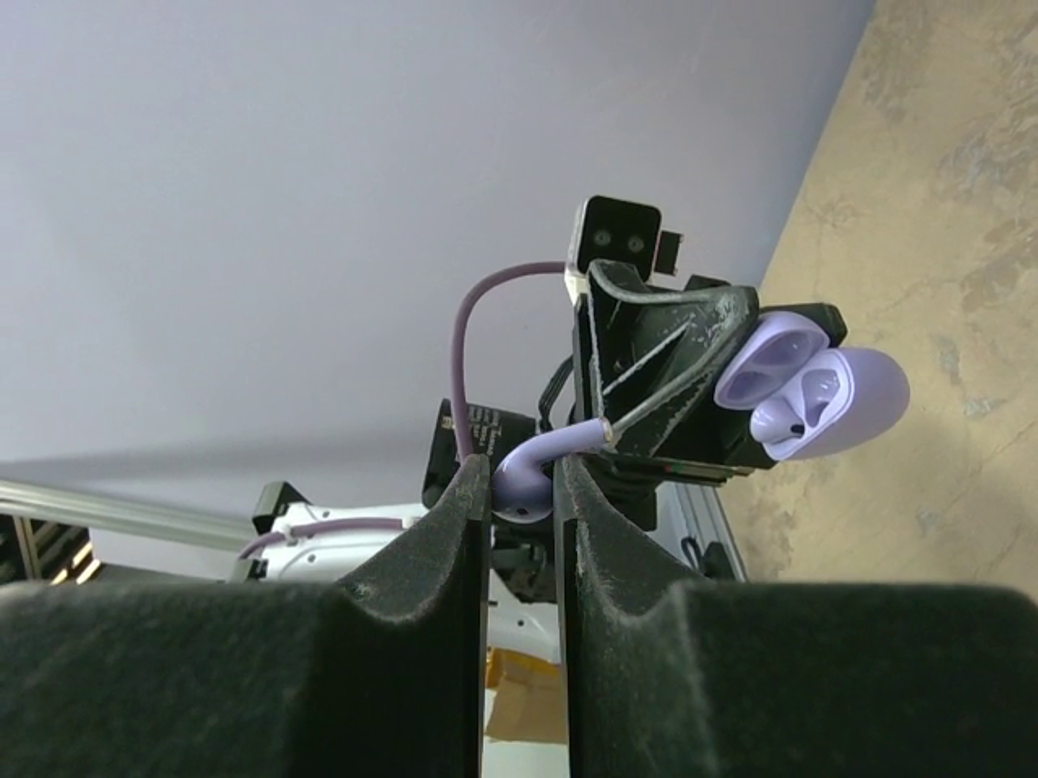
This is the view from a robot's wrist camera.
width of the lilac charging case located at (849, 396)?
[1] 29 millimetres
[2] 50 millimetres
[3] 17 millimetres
1
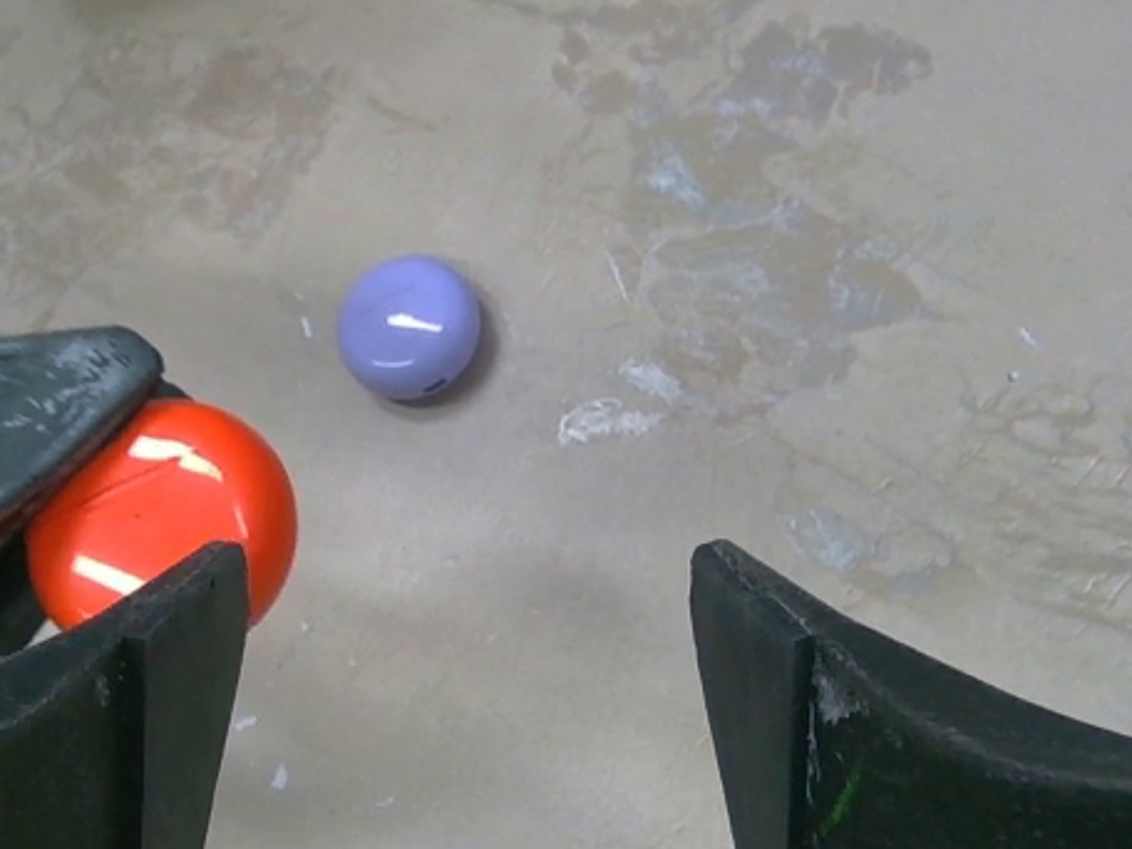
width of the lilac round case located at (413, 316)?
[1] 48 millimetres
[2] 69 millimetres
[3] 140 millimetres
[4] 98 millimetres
1
